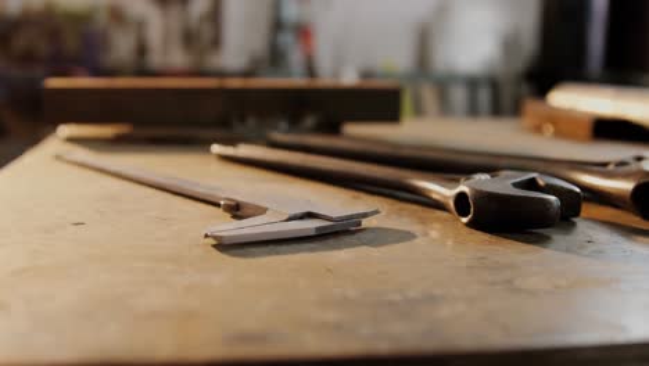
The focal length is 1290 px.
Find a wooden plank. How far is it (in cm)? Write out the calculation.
Location: (217, 100)
Endpoints: (45, 100), (400, 100)
Size in pixels = 400 − 45 = 355 px
Actual size ≈ 40.0 cm
Depth = focal length × actual size / size in pixels = 1290 × 40.0 / 355 = 145.4 cm
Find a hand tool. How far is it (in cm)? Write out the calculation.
Location: (441, 189)
Endpoints: (211, 150), (580, 208)
Size in pixels = √((580 − 211)² + (208 − 150)²) = 374 px
Actual size ≈ 25.6 cm
Depth = focal length × actual size / size in pixels = 1290 × 25.6 / 374 = 88.3 cm
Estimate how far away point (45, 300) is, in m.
0.699
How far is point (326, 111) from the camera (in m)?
1.490
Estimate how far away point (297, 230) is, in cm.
82.4
